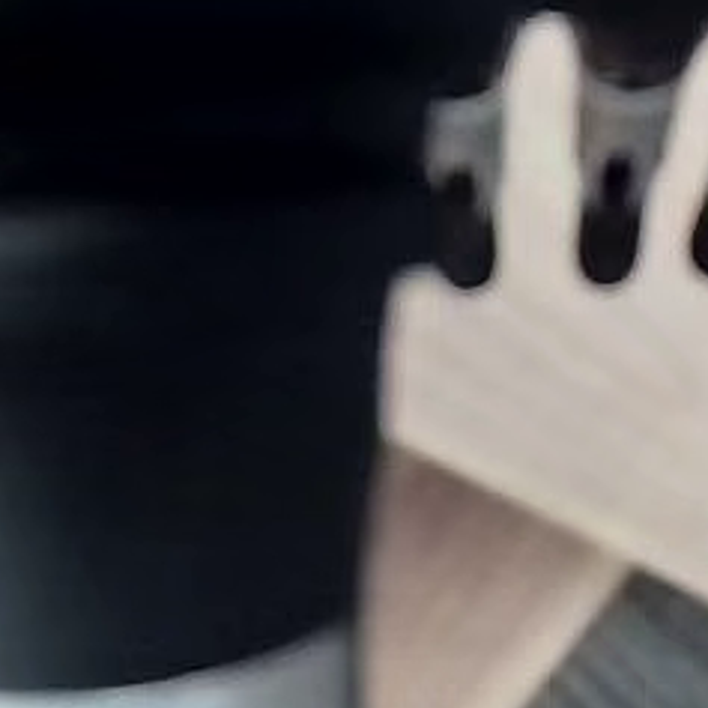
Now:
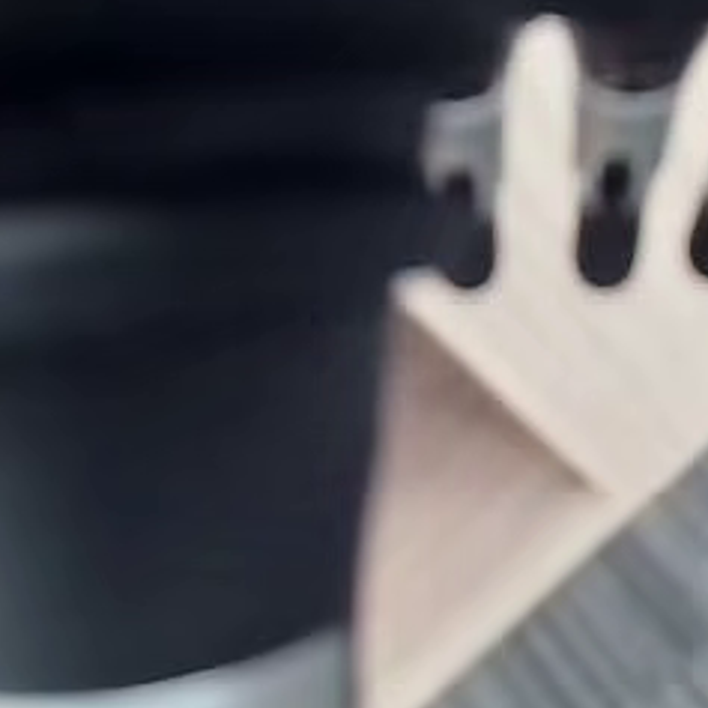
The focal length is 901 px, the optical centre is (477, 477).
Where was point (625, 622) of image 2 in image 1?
[662, 656]
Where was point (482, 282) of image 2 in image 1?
on the gripper
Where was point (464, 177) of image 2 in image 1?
on the gripper
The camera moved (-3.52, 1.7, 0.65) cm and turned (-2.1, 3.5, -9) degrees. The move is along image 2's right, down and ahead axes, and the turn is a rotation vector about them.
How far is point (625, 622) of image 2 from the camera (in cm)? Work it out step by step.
Match in image 1: (662, 656)
Lens distortion: small
With the camera's turn undone = (662, 656) rotated by (2.1, -3.5, 9) degrees = (577, 642)
Disparity in x = 577 - 625 = -48 px
Pixels from centre = 577 - 477 = 100 px
Depth = (focal length * move right - pixels from centre * move ahead) / disparity = (901 * (-3.52) - 100 * 0.65) / (-48) = (-3171.52 - 65) / (-48) = -3236.52 / (-48) = 67.4 cm
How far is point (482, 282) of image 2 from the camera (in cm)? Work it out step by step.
Match in image 1: it moves with the camera, so can't triangulate
Depth by eye ~ 17.2 cm
